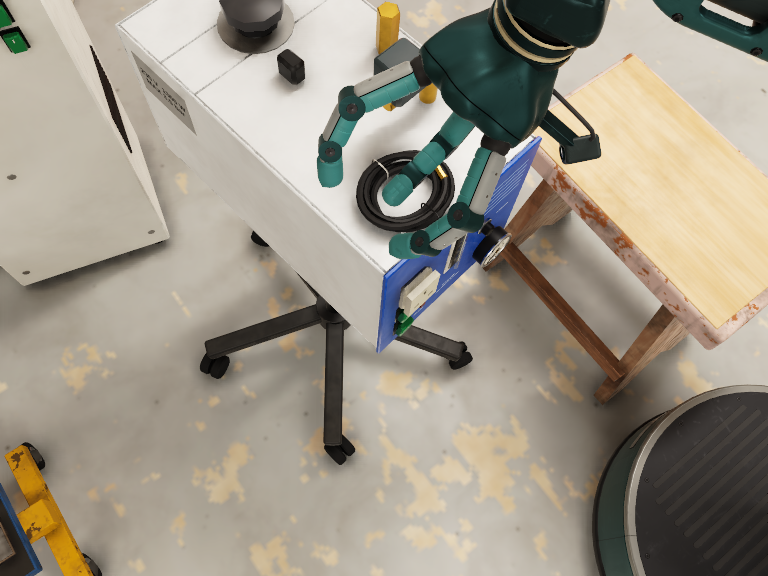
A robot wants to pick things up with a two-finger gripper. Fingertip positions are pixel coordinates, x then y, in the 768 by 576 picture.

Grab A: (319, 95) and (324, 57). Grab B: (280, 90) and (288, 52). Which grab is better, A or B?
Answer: B

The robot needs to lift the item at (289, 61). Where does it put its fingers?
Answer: [[277, 83], [306, 62]]

